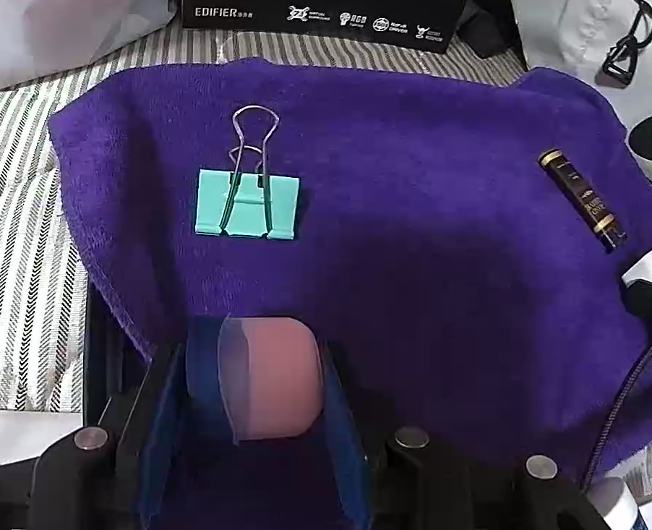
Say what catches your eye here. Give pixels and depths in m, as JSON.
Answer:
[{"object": "purple towel", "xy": [401, 245], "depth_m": 0.204}, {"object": "pink translucent cylinder", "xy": [275, 379], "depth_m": 0.108}]

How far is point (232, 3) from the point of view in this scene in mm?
258

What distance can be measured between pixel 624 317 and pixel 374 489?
22.5 cm

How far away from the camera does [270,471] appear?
0.461 feet

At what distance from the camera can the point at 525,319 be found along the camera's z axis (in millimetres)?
200

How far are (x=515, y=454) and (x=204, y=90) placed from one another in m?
0.215

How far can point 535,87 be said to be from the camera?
0.276 meters

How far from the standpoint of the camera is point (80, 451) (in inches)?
2.58

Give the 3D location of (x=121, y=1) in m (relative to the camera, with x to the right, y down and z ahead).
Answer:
(-0.115, -0.156, 0.207)

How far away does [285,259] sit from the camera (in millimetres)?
186

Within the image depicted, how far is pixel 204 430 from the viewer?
0.104 m

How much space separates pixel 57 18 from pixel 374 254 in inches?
7.99

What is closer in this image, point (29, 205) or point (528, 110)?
point (29, 205)

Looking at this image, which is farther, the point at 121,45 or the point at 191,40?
the point at 191,40

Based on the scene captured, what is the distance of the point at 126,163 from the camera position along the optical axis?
15.8cm

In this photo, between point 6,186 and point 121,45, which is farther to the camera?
point 121,45

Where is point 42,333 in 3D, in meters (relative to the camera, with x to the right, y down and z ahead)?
(-0.110, 0.029, 0.147)

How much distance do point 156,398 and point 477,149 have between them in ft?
0.766
